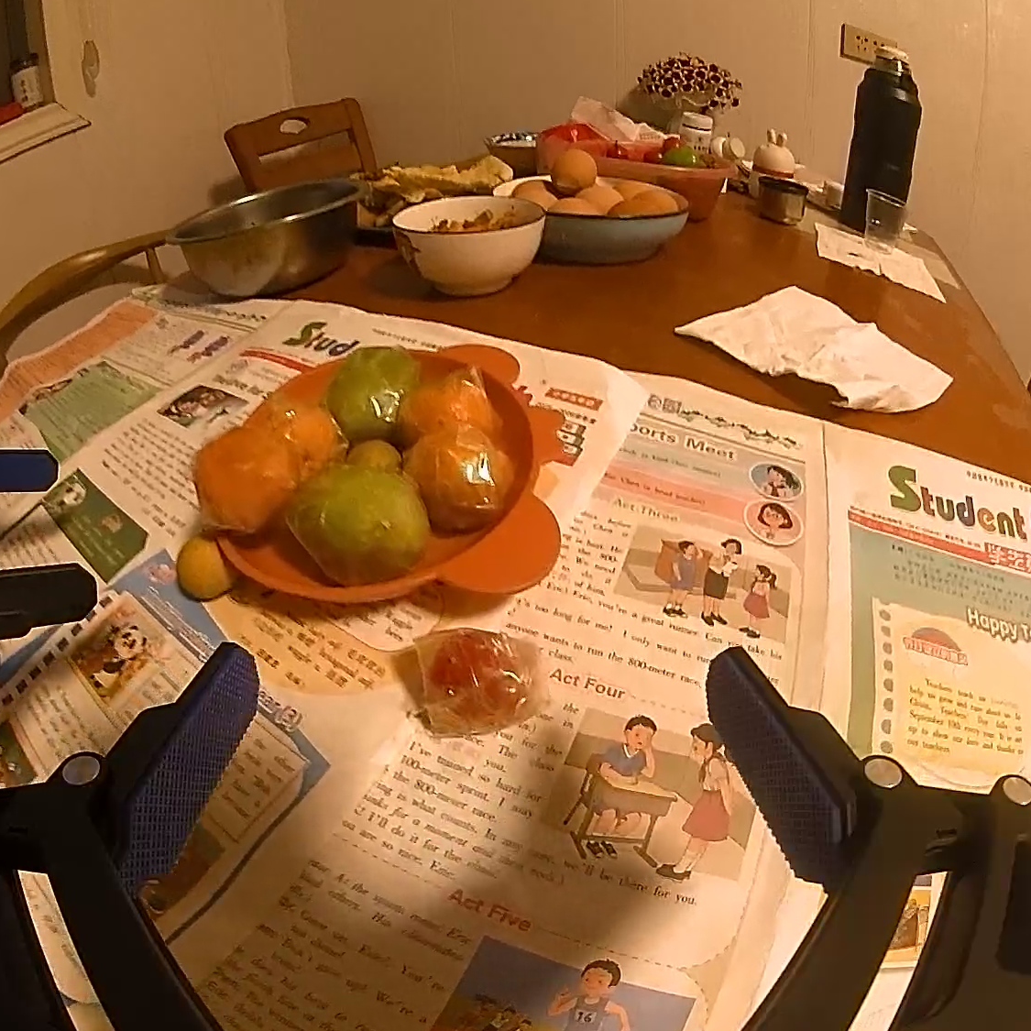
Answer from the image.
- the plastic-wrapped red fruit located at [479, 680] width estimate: 3 centimetres
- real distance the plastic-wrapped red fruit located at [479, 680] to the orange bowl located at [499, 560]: 4 centimetres
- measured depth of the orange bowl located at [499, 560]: 18 centimetres
